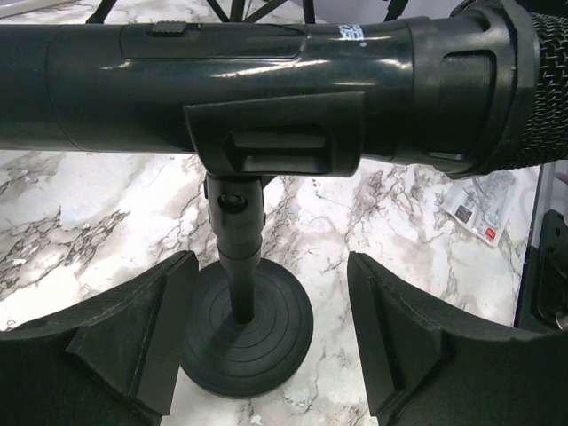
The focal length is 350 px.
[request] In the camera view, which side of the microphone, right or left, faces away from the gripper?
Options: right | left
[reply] right
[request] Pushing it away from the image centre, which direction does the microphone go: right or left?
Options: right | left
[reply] right
